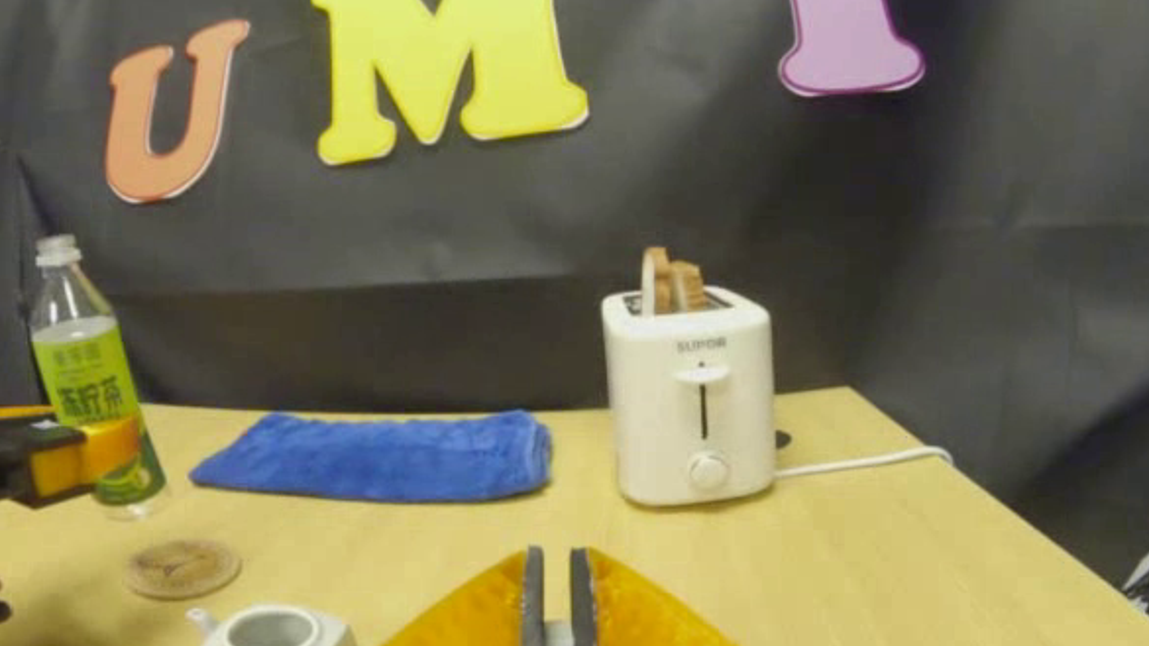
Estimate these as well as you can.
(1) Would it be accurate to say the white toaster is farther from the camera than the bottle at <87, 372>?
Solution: yes
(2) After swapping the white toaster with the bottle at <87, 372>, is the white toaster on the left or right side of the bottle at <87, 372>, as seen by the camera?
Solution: left
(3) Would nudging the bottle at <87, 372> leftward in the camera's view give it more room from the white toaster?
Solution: yes
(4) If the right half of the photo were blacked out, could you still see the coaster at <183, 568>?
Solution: yes
